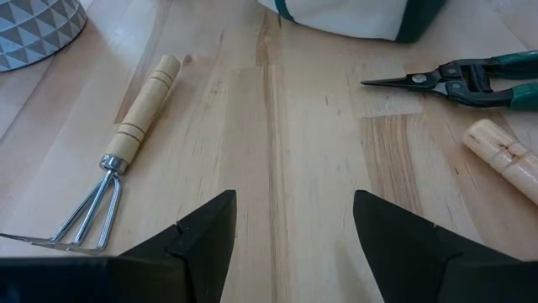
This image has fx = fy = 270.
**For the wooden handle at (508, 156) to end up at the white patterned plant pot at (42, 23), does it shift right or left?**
left

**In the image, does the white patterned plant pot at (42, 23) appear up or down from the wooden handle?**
up

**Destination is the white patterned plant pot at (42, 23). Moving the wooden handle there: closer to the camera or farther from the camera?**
farther

